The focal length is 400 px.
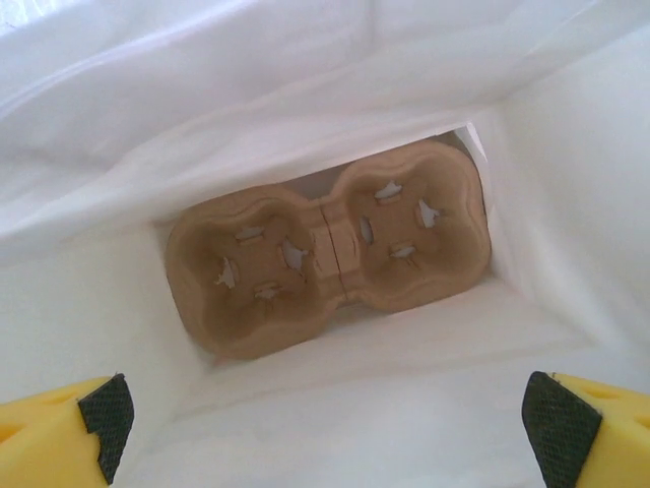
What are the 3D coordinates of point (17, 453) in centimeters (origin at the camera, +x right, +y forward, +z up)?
(-4.7, 6.1, -3.2)

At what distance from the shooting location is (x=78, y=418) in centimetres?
7.5

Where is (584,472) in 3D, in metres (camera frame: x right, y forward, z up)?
(0.049, 0.073, -0.042)

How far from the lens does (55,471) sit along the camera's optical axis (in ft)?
0.226

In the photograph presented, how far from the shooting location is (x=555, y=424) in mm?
81

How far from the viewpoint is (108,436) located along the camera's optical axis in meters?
0.084

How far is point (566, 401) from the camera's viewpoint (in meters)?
0.077

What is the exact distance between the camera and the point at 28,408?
0.074 meters

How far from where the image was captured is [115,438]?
8.7cm

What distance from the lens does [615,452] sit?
65 mm

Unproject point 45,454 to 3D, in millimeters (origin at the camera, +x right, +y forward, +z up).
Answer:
(-46, 66, -35)

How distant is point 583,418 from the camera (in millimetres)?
73
